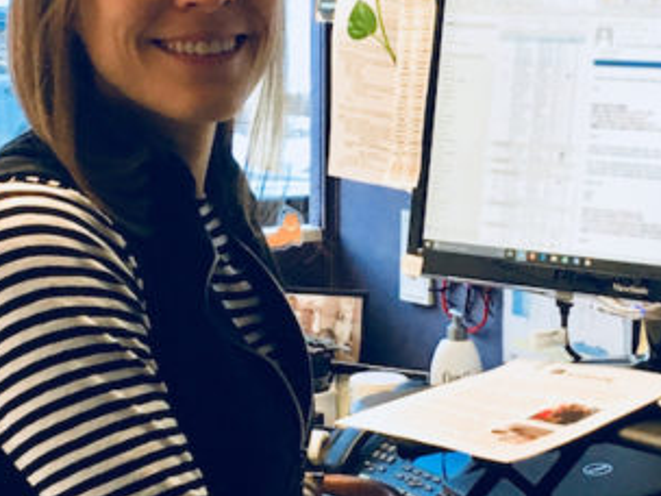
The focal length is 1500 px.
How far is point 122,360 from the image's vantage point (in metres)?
1.01

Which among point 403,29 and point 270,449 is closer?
point 270,449

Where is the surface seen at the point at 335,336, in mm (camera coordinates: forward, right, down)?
(2370, 9, 139)

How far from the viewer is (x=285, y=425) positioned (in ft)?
3.86

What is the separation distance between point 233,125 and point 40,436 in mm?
483

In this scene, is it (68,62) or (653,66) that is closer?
(68,62)

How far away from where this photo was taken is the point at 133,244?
1077mm

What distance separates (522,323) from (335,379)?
0.92ft

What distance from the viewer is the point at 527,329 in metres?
2.14

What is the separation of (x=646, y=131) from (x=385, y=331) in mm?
1088

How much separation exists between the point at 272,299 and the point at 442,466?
46 cm

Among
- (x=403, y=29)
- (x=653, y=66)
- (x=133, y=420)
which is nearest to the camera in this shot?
(x=133, y=420)

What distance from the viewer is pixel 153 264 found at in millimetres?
1090

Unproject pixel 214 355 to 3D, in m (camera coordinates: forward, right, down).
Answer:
(1.11, -0.09, 0.08)

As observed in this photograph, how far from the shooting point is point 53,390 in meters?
0.99

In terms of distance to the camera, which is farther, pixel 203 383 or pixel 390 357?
pixel 390 357

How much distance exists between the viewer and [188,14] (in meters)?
1.15

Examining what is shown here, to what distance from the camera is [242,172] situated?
1.37m

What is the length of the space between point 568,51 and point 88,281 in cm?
67

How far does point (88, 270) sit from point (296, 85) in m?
1.84

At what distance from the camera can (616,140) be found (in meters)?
1.47

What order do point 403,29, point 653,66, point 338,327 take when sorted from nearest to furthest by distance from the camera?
point 653,66, point 403,29, point 338,327

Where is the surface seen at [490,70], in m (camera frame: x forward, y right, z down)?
(1.55, 0.17, -0.18)
